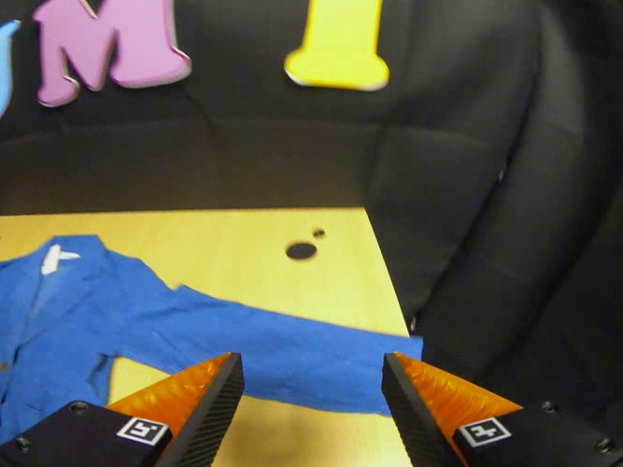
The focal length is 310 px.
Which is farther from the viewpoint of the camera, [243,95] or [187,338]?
[243,95]

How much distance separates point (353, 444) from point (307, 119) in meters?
0.534

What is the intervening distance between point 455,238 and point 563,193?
30.3 cm

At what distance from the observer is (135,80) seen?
380 mm

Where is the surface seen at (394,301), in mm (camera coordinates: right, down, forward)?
(125, 116, 428)

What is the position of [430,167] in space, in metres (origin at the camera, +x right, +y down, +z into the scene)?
(0.239, -0.150, 0.557)

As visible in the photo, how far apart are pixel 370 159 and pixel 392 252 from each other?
27.5cm

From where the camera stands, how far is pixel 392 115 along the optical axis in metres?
0.481

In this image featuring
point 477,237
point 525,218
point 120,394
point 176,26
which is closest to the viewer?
point 120,394

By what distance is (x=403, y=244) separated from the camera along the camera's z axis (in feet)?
2.248

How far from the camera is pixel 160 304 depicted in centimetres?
39.9

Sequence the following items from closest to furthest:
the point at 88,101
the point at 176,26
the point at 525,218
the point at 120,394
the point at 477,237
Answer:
the point at 120,394, the point at 176,26, the point at 88,101, the point at 525,218, the point at 477,237

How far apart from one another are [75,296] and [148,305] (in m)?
0.157

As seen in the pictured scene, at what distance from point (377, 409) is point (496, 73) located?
65.1 cm

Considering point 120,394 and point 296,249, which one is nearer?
point 120,394

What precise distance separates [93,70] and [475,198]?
2.750 feet

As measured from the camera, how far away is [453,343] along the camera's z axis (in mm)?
723

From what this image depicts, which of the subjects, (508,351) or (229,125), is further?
(508,351)

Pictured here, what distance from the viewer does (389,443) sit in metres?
0.237

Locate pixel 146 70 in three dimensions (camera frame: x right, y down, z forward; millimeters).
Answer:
(-273, -306, 370)

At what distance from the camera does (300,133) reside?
1.639 ft

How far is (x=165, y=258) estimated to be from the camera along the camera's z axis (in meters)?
0.496

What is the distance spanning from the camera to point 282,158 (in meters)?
0.539
